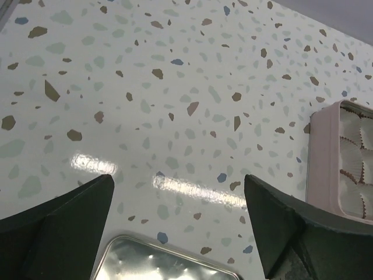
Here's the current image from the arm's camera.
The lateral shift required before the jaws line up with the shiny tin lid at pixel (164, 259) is 0.024 m to the left.
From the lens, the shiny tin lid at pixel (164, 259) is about 0.277 m away.
